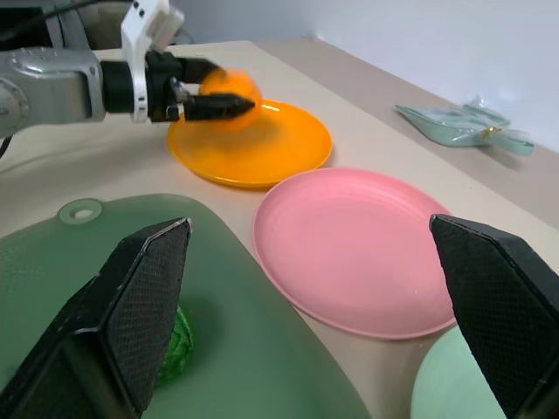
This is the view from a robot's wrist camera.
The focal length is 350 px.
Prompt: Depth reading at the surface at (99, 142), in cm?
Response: Close to 41.3 cm.

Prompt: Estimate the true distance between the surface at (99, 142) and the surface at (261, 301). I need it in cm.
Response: I get 29.2 cm.

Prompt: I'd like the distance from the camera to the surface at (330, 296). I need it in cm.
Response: Maybe 27.4 cm.

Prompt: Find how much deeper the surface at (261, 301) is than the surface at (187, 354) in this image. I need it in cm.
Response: Roughly 4.3 cm farther from the camera.

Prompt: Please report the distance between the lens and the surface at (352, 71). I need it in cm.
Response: About 71.8 cm from the camera.

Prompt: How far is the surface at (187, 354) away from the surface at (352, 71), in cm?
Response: Best guess: 66.3 cm.

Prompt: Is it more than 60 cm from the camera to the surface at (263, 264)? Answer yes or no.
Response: no

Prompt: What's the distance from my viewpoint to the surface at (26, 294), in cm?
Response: It's roughly 25.4 cm from the lens.

